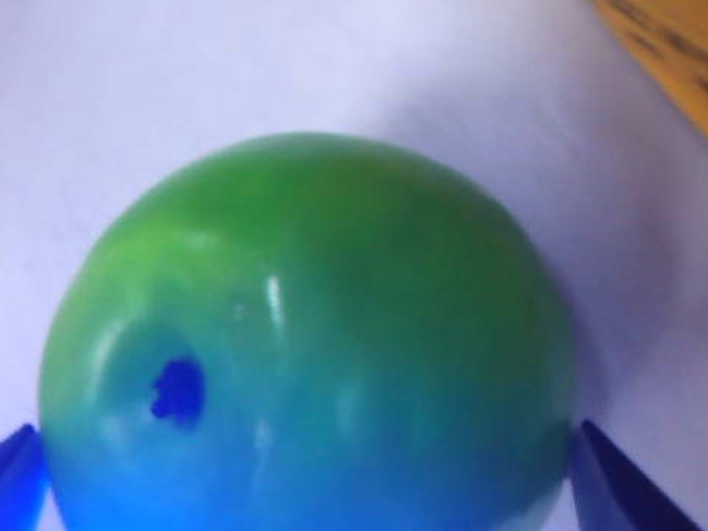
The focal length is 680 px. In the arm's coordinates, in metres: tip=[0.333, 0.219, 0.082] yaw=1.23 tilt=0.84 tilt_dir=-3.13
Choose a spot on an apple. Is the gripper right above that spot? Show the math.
Apple: at (312, 338)
Spot straight below the gripper: (309, 435)
Offset right in the picture ≈ 0.009 m
Offset up in the picture ≈ 0.014 m
Picture right, in the arm's axes = (cos(yaw), sin(yaw)) = (cos(1.23), sin(1.23)) = (0.334, 0.942)
Picture up, in the arm's axes = (-sin(yaw), cos(yaw)) = (-0.942, 0.334)
Move = offset right * picture right + offset up * picture up = 0.009 * (0.334, 0.942) + 0.014 * (-0.942, 0.334) = (-0.010, 0.013) m
Goal = tip + move = (0.333, 0.219) + (-0.010, 0.013) = (0.323, 0.232) m
Distance to move = sqrt((-0.010)^2 + 0.013^2) = 0.016 m
Lined up (within 0.02 m)? 0.016 < 0.02, so yes
